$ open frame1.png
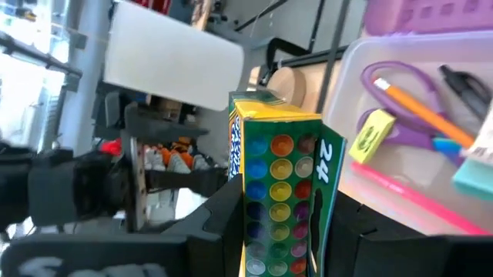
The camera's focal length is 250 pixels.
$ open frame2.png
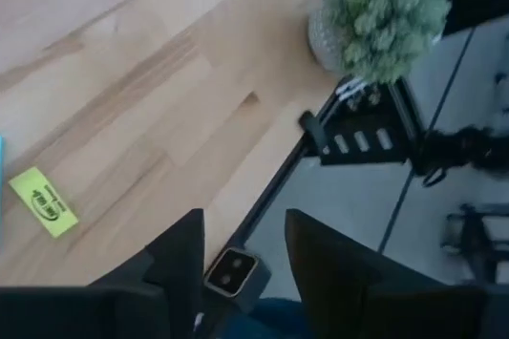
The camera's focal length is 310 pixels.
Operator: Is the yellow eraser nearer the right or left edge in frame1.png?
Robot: Right.
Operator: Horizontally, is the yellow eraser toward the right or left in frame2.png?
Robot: Left.
